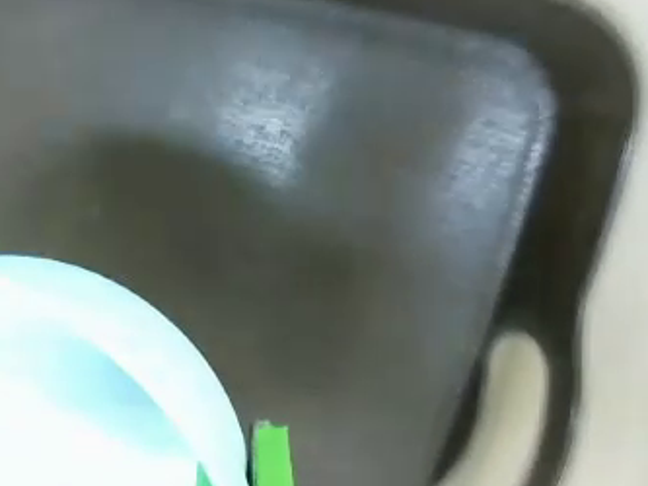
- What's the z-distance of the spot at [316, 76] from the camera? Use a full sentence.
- The estimated depth of the spot at [316, 76] from the camera is 20.3 centimetres.
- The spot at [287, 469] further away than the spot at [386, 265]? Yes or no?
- No
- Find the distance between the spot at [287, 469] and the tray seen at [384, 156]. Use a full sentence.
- The actual distance between the spot at [287, 469] and the tray seen at [384, 156] is close to 10.9 centimetres.
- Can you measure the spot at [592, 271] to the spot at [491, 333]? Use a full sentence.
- In the real scene, the spot at [592, 271] and the spot at [491, 333] are separated by 4.5 centimetres, point to point.
